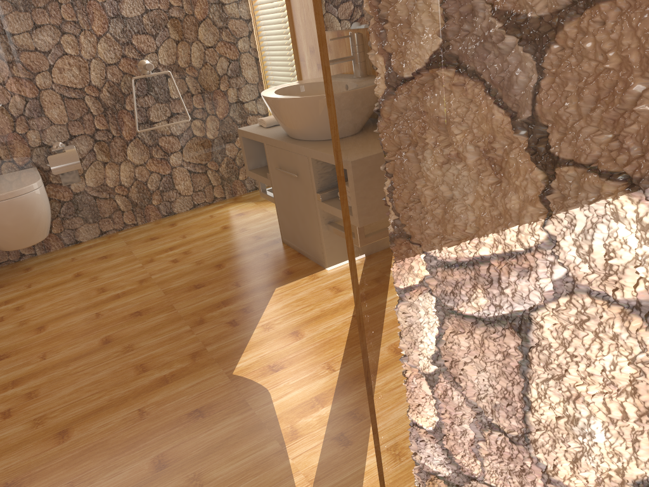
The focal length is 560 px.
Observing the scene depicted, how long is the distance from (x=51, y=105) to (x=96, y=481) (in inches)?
89.8

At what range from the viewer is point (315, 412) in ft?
5.53

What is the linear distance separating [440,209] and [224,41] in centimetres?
333

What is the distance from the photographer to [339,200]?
7.83 ft

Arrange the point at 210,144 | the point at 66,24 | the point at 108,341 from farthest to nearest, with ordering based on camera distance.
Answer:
the point at 210,144
the point at 66,24
the point at 108,341

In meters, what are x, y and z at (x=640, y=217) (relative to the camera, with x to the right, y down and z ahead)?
(0.18, -0.01, 0.32)

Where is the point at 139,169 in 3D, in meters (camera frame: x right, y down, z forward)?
(-1.13, -0.45, 3.44)

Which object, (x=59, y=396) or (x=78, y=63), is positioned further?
(x=78, y=63)

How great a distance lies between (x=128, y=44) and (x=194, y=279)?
59.2 inches

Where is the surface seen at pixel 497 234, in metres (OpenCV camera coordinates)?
(0.13, -0.01, 0.43)

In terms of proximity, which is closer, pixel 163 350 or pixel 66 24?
pixel 163 350

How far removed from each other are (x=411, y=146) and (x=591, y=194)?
0.18 m

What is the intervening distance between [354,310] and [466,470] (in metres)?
1.63

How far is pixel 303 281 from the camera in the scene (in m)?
2.50

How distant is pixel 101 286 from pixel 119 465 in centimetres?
134

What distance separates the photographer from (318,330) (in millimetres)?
2112

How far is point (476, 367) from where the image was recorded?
50cm

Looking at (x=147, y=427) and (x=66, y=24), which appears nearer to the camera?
(x=147, y=427)

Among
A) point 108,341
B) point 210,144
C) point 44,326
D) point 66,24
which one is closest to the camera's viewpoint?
point 108,341

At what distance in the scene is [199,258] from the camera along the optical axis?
292cm

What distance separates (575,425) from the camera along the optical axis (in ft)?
1.37

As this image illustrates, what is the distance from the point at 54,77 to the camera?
3.08 m

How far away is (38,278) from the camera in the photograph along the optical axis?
2.99m
